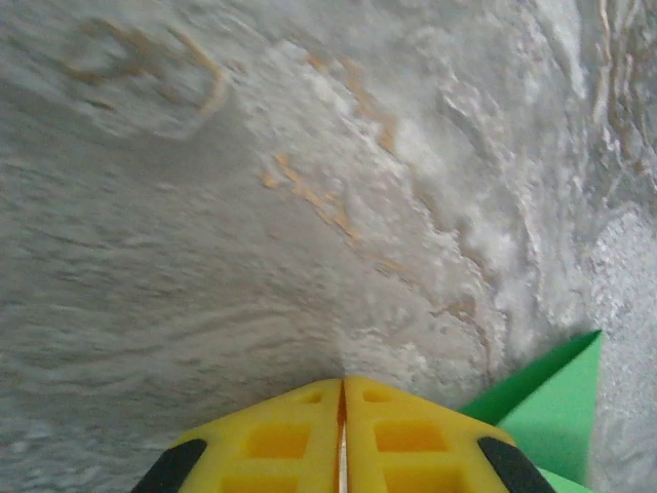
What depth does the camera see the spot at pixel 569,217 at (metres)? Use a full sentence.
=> The depth of the spot at pixel 569,217 is 0.117 metres.
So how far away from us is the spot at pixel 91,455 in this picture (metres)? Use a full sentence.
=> Along the camera's viewing axis, the spot at pixel 91,455 is 0.070 metres out.
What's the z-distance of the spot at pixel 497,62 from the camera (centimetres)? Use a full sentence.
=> The spot at pixel 497,62 lies at roughly 9.0 centimetres from the camera.
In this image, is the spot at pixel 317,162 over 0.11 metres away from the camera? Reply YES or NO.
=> NO
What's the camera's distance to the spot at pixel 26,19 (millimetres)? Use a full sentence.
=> The spot at pixel 26,19 appears at a camera distance of 52 millimetres.
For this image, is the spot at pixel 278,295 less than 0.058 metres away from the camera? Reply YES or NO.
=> NO
